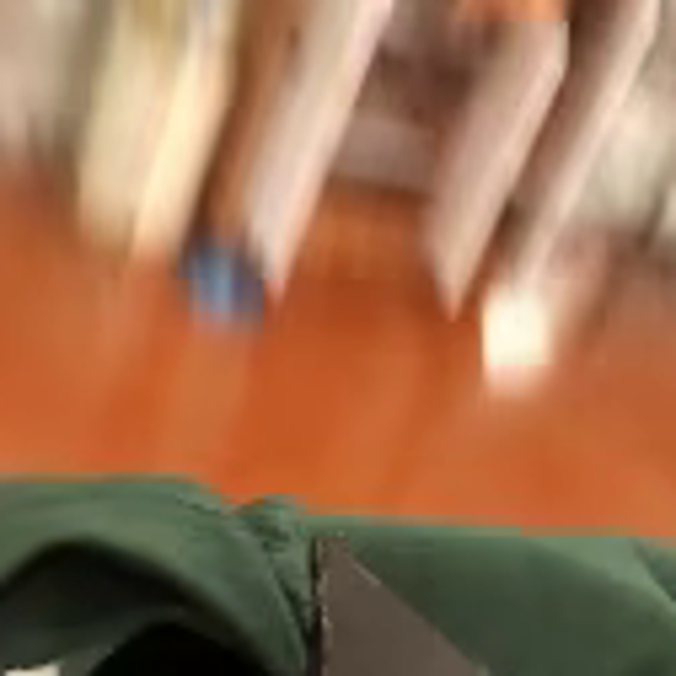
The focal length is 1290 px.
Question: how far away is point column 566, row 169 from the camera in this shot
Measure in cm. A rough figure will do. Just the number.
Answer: 257

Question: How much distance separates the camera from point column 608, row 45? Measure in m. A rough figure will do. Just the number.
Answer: 2.49

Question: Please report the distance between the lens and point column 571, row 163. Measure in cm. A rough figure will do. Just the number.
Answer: 256

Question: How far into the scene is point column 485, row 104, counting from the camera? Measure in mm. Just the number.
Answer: 2421

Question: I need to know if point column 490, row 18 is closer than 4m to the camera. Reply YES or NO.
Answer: YES

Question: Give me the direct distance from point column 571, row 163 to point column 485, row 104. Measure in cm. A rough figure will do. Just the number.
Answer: 25

